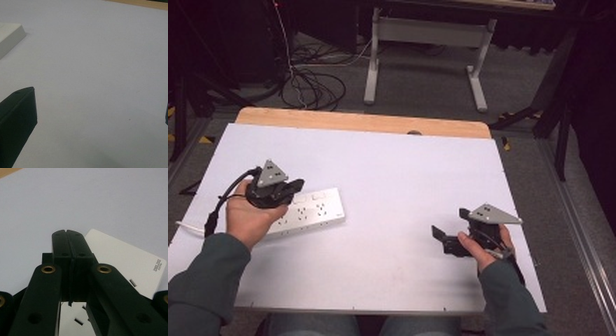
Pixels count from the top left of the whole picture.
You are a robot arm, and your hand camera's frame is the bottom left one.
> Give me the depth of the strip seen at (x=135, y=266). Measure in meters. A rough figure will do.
0.18 m from the camera.
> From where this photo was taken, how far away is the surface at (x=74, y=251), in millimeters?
I'd say 90 mm.
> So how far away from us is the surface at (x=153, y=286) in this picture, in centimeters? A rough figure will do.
Approximately 16 cm.
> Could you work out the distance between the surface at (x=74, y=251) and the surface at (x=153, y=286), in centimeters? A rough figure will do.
It comes to 10 cm.
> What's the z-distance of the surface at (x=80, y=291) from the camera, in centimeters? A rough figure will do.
Looks like 9 cm.
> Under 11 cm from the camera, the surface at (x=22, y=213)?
No.
